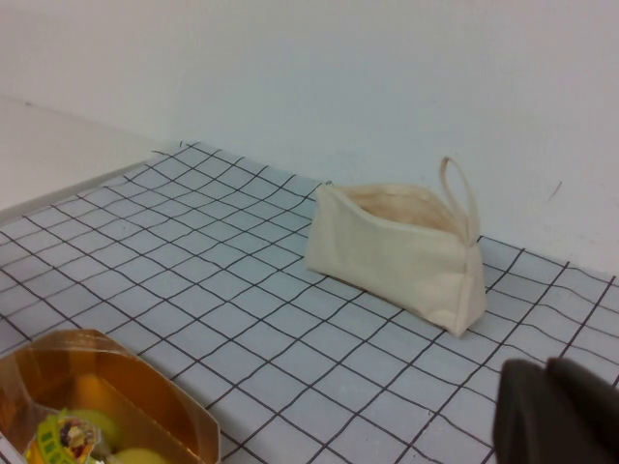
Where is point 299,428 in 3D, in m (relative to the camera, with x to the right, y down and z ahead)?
(-0.007, 0.147, 0.468)

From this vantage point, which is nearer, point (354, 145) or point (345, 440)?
point (345, 440)

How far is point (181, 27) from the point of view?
35.10 inches

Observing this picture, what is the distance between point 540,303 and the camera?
2.005 feet

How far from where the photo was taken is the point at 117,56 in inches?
39.78

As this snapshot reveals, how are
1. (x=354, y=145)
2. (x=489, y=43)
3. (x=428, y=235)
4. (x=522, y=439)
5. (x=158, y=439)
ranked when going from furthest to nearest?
(x=354, y=145), (x=489, y=43), (x=428, y=235), (x=158, y=439), (x=522, y=439)

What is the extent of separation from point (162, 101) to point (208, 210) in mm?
280

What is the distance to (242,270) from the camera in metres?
0.69

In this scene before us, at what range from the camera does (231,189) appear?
0.87 metres

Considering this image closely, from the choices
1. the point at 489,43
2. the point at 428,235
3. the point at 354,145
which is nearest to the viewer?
the point at 428,235

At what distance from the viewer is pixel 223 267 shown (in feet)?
2.27

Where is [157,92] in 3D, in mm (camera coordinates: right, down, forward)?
(-253, -257, 992)

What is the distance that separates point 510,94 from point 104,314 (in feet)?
1.61

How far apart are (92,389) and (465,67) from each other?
0.50 m

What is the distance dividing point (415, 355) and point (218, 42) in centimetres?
55.8

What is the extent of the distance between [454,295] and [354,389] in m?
0.13

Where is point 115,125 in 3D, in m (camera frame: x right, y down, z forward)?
(-0.356, -0.222, 1.094)

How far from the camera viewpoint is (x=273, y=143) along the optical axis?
0.88 metres

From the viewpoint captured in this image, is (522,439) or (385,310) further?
(385,310)

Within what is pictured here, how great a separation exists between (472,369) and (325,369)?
0.13 m

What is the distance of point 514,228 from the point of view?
701 millimetres

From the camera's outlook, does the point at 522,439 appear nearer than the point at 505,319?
Yes

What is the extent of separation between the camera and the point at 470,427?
47.1 cm
